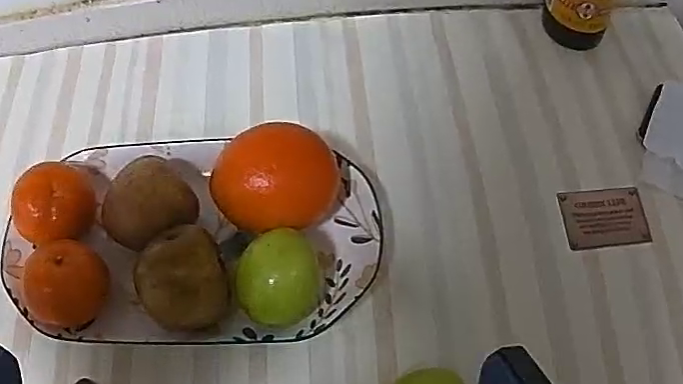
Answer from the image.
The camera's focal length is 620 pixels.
Input: Tapping the brown plaque on its left side as the camera sees it: will that move the brown plaque away from the largest orange at x=277, y=176?
Output: Yes.
Input: If this photo were flipped upside down, would the green apple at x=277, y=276 appear below the brown plaque?
Output: No.
Input: Drawing a vertical line through the brown plaque, how many of the largest orange at x=277, y=176 and the brown plaque lie strictly to its left in the picture: none or one?
Output: One.
